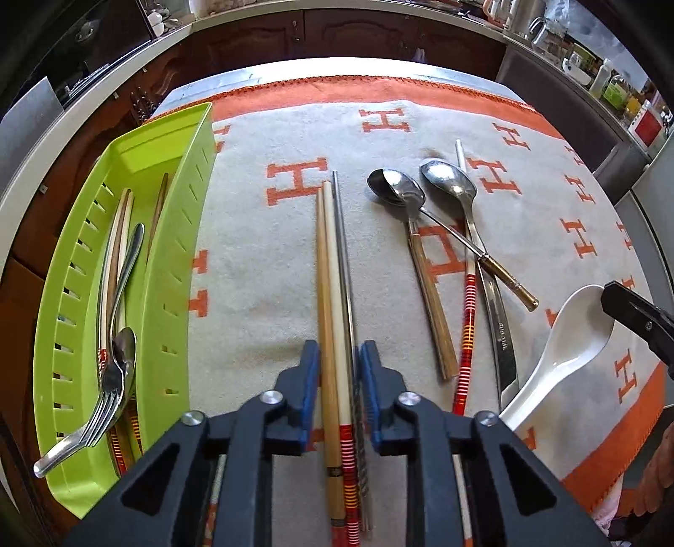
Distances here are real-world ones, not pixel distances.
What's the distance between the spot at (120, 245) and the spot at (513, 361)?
Approximately 0.277 metres.

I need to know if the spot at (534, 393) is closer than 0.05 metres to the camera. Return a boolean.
False

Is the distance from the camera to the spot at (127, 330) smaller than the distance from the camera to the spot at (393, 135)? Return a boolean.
True

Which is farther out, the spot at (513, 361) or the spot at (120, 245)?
The spot at (120, 245).

